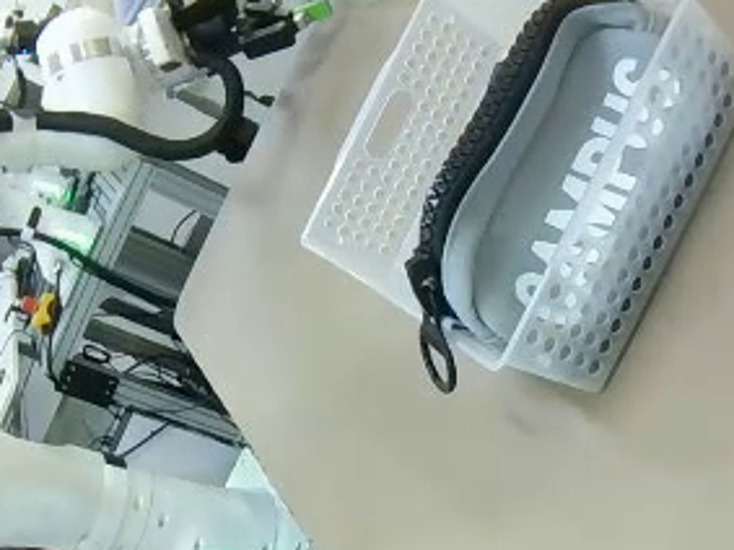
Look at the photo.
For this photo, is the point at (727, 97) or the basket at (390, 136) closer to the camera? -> The point at (727, 97) is closest.
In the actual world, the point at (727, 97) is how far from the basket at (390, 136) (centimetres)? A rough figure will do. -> It comes to 29 centimetres.
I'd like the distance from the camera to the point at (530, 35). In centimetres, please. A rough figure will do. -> Its depth is about 47 centimetres.
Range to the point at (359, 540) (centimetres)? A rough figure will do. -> Maybe 61 centimetres.
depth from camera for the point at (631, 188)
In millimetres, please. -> Looks like 444 millimetres.
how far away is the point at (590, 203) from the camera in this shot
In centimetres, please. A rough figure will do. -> Depth: 45 centimetres.
